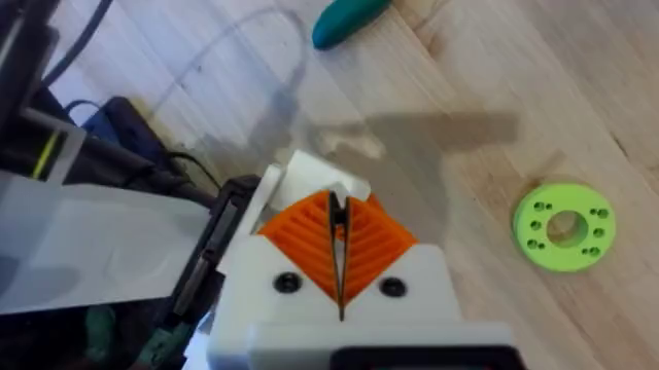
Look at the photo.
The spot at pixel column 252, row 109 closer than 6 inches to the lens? No
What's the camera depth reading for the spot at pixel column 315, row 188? Depth: 8.7 inches.
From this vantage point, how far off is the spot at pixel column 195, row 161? Maybe 16.5 inches.
